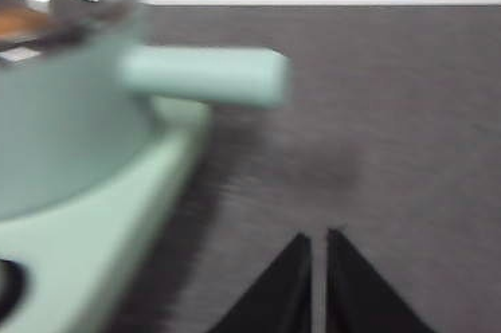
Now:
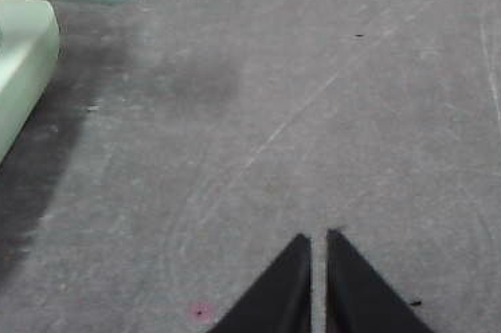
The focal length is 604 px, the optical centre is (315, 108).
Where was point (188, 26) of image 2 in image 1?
[317, 111]
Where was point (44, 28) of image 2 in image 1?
[199, 117]
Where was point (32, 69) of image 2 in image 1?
[187, 154]
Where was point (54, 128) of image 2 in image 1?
[196, 205]
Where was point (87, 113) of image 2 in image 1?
[225, 193]
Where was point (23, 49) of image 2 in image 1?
[181, 136]
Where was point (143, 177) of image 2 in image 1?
hidden
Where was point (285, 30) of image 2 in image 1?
[406, 119]
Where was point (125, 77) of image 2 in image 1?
[260, 158]
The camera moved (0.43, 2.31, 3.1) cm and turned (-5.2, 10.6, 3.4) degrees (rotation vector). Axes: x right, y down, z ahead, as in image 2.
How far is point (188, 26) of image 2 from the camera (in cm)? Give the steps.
In image 1: (317, 111)
Lens distortion: small
Without the rotation = (317, 111) rotated by (5.2, -10.6, -3.4) degrees = (202, 59)
Disparity in y = 59 - 26 = 33 px
Pixels from centre = 59 - 108 = -49 px
Depth = (focal length × move down - pixels from centre × move ahead) / disparity = (604 × 2.31 - (-49) × 3.1) / 33 = (1395.24 - (-151.9)) / 33 = 1547.14 / 33 = 46.9 cm
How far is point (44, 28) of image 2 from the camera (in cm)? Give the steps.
In image 1: (199, 117)
Lens distortion: small
Without the rotation = (199, 117) rotated by (5.2, -10.6, -3.4) degrees = (76, 72)
Disparity in y = 72 - 28 = 44 px
Pixels from centre = 72 - 108 = -36 px
Depth = (focal length × move down - pixels from centre × move ahead) / disparity = (604 × 2.31 - (-36) × 3.1) / 44 = (1395.24 - (-111.6)) / 44 = 1506.84 / 44 = 34.2 cm
